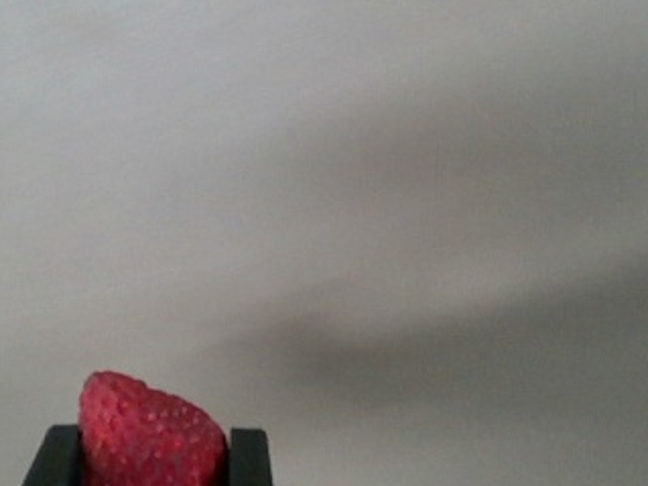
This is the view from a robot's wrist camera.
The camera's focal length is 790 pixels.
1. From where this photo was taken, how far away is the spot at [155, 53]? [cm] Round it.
22 centimetres
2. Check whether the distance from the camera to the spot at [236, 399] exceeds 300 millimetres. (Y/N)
N
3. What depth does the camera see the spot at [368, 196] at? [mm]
226 millimetres
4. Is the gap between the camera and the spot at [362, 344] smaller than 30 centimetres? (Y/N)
Y
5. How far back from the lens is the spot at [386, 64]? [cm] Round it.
22 centimetres
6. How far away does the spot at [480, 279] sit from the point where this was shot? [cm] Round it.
23 centimetres
